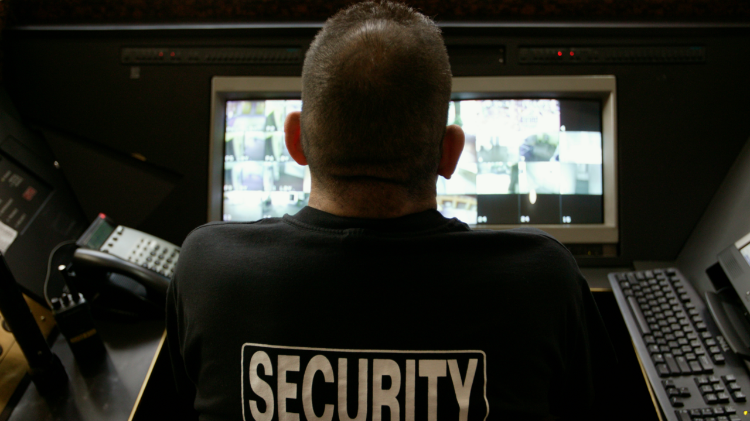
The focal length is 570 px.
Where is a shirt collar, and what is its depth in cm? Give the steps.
Pixel: (371, 224)
Opposite edges: (284, 218), (460, 222)
Span in pixels = √((460 − 284)² + (222 − 218)²) = 176 px
Real span ≈ 17.9 cm
Distance from the camera = focal length × real span ÷ span in pixels = 570 × 17.9 ÷ 176 = 58.0 cm
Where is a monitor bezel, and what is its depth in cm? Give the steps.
Pixel: (460, 90)
Opposite edges: (211, 114), (616, 150)
Span in pixels = √((616 − 211)² + (150 − 114)²) = 407 px
Real span ≈ 73.1 cm
Distance from the camera = focal length × real span ÷ span in pixels = 570 × 73.1 ÷ 407 = 102.4 cm
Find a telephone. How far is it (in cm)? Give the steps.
Pixel: (112, 270)
Opposite edges: (48, 269), (173, 273)
Span in pixels = √((173 − 48)² + (273 − 269)²) = 125 px
Real span ≈ 19.2 cm
Distance from the camera = focal length × real span ÷ span in pixels = 570 × 19.2 ÷ 125 = 87.6 cm
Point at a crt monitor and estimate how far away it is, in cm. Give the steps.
Pixel: (490, 177)
Opposite edges: (211, 147), (613, 160)
Span in pixels = √((613 − 211)² + (160 − 147)²) = 402 px
Real span ≈ 72.5 cm
Distance from the camera = focal length × real span ÷ span in pixels = 570 × 72.5 ÷ 402 = 102.8 cm
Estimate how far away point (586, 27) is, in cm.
102.6
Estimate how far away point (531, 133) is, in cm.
102.6
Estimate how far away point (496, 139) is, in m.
1.027
